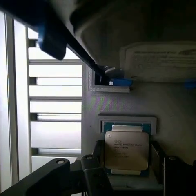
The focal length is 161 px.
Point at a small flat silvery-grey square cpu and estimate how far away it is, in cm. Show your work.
Position in the image: (126, 150)
Edge pixels: (126, 169), (127, 132)
Size in the image = √((127 - 126)² + (169 - 132)²) = 37 px
Real size ≈ 3.4 cm
Depth = focal length × real size / size in the image = 161 × 3.4 / 37 = 14.8 cm
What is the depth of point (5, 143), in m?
0.177
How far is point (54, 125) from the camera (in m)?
0.175
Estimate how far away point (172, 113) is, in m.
0.162
